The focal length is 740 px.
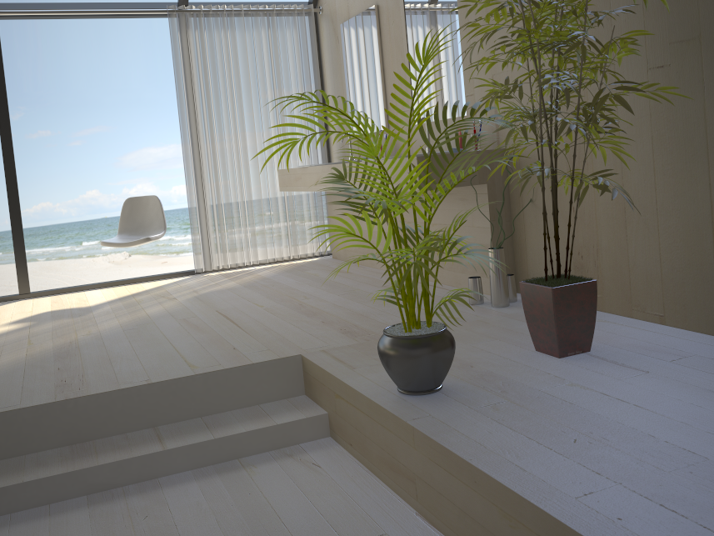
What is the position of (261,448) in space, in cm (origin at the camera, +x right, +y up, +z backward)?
(-36, -67, -279)

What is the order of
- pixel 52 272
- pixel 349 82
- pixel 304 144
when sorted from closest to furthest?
1. pixel 349 82
2. pixel 304 144
3. pixel 52 272

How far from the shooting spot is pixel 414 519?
7.19 ft

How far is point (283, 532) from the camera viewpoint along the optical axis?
7.18ft

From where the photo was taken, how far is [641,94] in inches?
99.9

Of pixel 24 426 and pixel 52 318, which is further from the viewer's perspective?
pixel 52 318

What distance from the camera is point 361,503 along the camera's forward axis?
232 centimetres

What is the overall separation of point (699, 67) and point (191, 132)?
13.0ft

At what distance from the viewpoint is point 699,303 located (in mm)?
2861

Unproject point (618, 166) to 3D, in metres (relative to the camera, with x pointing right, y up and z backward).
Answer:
(1.11, 0.43, -3.13)

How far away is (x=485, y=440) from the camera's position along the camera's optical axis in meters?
2.03

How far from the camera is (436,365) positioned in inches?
93.4

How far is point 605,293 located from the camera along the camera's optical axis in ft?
11.0

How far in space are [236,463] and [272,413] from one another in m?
0.28

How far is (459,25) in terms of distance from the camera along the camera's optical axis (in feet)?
13.4

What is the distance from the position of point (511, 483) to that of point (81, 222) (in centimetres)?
1475

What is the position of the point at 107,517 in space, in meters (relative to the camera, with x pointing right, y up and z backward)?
(-0.78, -0.78, -2.38)

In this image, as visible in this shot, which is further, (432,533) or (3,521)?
(3,521)

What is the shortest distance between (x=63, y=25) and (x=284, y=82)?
1076 cm

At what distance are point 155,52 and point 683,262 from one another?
559 inches

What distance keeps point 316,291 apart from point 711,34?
107 inches

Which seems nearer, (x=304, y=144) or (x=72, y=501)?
(x=72, y=501)

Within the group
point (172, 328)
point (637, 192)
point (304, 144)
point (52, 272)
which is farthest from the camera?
point (52, 272)
